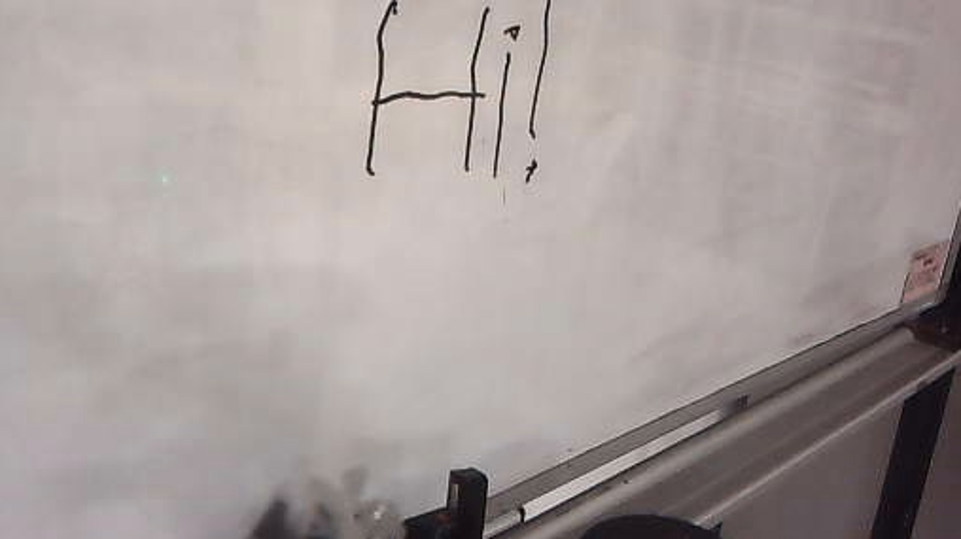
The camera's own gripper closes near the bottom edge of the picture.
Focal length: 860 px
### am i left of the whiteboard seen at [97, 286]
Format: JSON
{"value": false}

